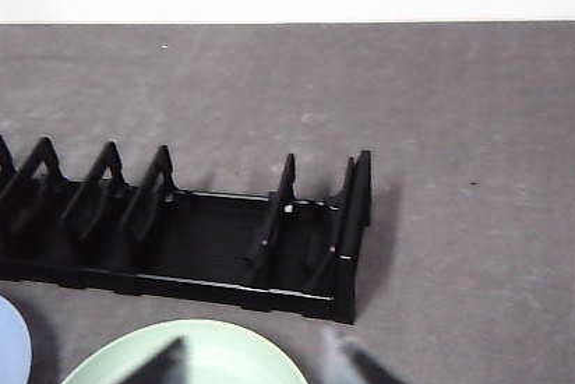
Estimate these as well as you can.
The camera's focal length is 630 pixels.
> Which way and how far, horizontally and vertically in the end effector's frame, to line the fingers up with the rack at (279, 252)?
0.011 metres right, 0.139 metres down
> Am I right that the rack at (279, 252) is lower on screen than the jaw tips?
no
